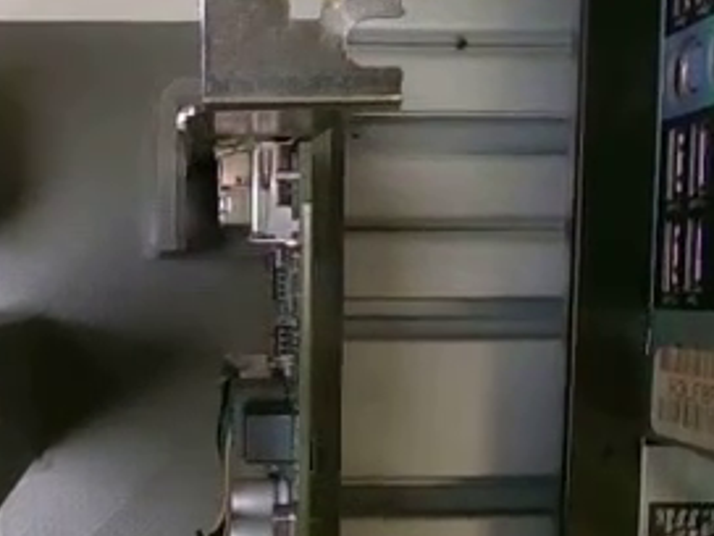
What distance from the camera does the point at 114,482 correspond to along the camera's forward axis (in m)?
0.212

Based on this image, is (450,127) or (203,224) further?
(450,127)

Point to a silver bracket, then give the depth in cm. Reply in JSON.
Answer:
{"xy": [284, 45], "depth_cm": 13.1}

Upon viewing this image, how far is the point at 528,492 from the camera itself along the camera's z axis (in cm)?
23.5

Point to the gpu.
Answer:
[326, 500]

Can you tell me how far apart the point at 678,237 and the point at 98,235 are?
0.115m

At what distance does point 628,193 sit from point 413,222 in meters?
0.043

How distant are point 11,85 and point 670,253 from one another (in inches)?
5.38

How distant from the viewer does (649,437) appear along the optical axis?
0.719 ft

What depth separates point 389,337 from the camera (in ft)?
0.756

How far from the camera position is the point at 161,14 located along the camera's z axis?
8.72 inches

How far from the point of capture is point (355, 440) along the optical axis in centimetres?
22.8

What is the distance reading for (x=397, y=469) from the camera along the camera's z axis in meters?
0.230

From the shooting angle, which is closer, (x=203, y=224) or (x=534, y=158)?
(x=203, y=224)

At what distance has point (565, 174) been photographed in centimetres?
23.7

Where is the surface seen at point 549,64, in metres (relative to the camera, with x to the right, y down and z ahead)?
(0.040, -0.043, 0.237)

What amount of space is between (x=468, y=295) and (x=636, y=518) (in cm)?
5.7

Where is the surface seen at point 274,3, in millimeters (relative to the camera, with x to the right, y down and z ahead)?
(-11, -33, 132)
